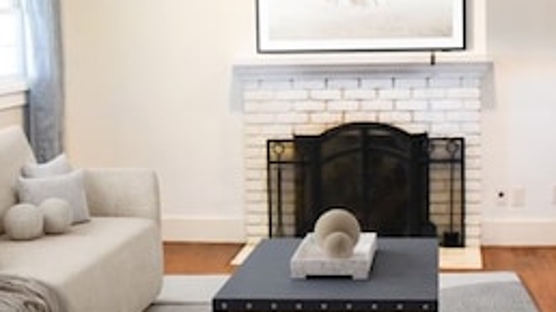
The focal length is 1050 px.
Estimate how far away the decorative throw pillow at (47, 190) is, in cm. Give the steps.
Endpoints: (16, 196), (87, 196)
Actual size ≈ 33.6 cm
Apparent size = 87 - 16 = 71 px
Depth = focal length · actual size / apparent size = 1050 · 33.6 / 71 = 496.9 cm
